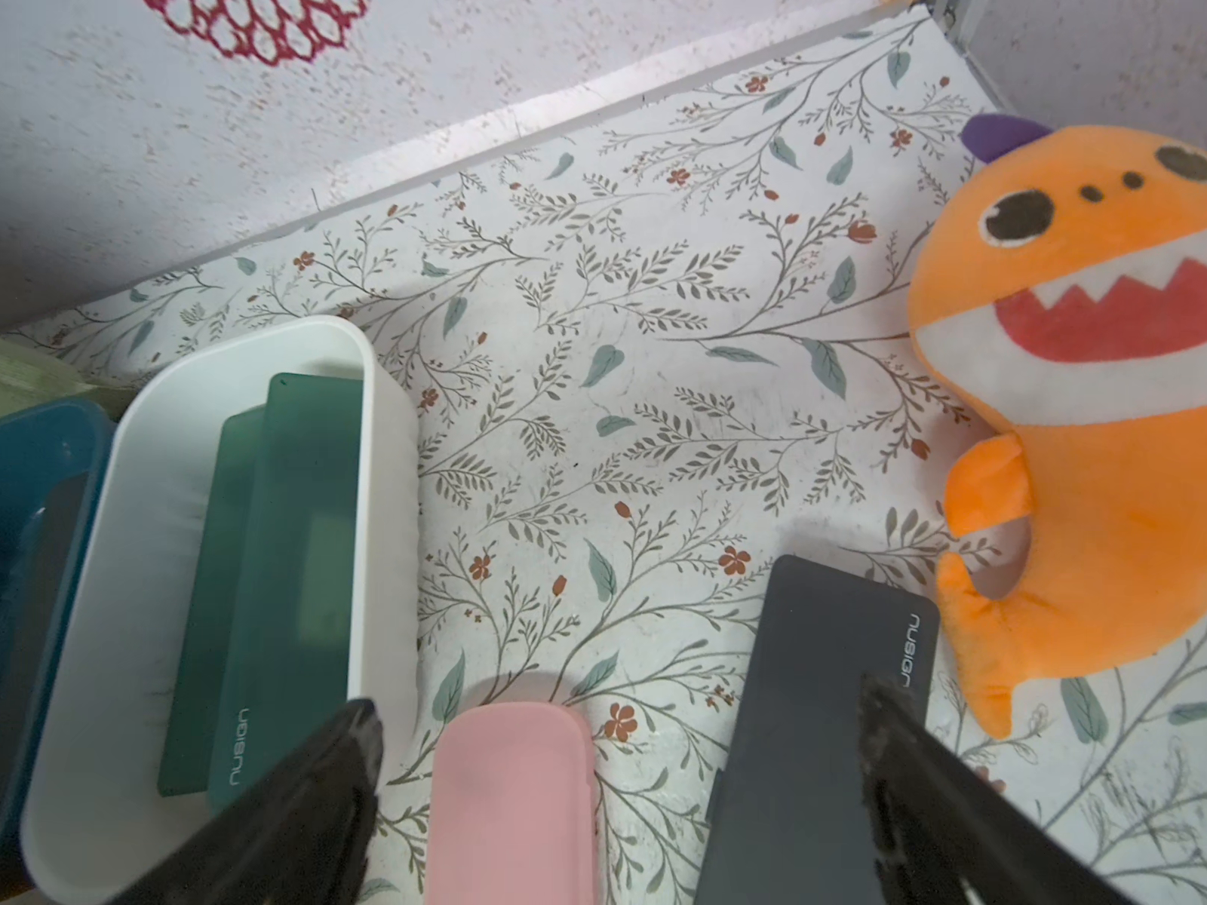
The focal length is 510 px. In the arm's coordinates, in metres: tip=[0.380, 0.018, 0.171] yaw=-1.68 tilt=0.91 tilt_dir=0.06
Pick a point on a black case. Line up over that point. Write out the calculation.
Black case: at (788, 850)
Where the gripper would land: (696, 708)
Error right in the picture: about 0.035 m
Error up in the picture: about -0.045 m
Picture right, in the arm's axes = (cos(yaw), sin(yaw)) = (cos(-1.68), sin(-1.68)) = (-0.109, -0.994)
Picture up, in the arm's axes = (-sin(yaw), cos(yaw)) = (0.994, -0.109)
Move = error right * picture right + error up * picture up = 0.035 * (-0.109, -0.994) + (-0.045) * (0.994, -0.109) = (-0.049, -0.030) m
Goal = tip + move = (0.380, 0.018) + (-0.049, -0.030) = (0.331, -0.012) m
Length of the move = sqrt((-0.049)^2 + (-0.030)^2) = 0.057 m
Already lined up (within 0.02 m)? 0.057 >= 0.02, so no
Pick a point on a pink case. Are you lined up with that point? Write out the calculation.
Pink case: at (512, 827)
Where the gripper would land: (696, 708)
Error right in the picture: about -0.086 m
Error up in the picture: about -0.047 m
Picture right, in the arm's axes = (cos(yaw), sin(yaw)) = (cos(-1.68), sin(-1.68)) = (-0.109, -0.994)
Picture up, in the arm's axes = (-sin(yaw), cos(yaw)) = (0.994, -0.109)
Move = error right * picture right + error up * picture up = -0.086 * (-0.109, -0.994) + (-0.047) * (0.994, -0.109) = (-0.037, 0.091) m
Goal = tip + move = (0.380, 0.018) + (-0.037, 0.091) = (0.343, 0.109) m
Length of the move = sqrt((-0.037)^2 + 0.091^2) = 0.098 m
Lined up (within 0.02 m)? 0.098 >= 0.02, so no
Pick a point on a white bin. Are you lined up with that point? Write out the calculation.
White bin: at (99, 824)
Where the gripper would land: (696, 708)
Error right in the picture: about -0.265 m
Error up in the picture: about -0.045 m
Picture right, in the arm's axes = (cos(yaw), sin(yaw)) = (cos(-1.68), sin(-1.68)) = (-0.109, -0.994)
Picture up, in the arm's axes = (-sin(yaw), cos(yaw)) = (0.994, -0.109)
Move = error right * picture right + error up * picture up = -0.265 * (-0.109, -0.994) + (-0.045) * (0.994, -0.109) = (-0.016, 0.268) m
Goal = tip + move = (0.380, 0.018) + (-0.016, 0.268) = (0.364, 0.286) m
Length of the move = sqrt((-0.016)^2 + 0.268^2) = 0.268 m
Lined up (within 0.02 m)? 0.268 >= 0.02, so no
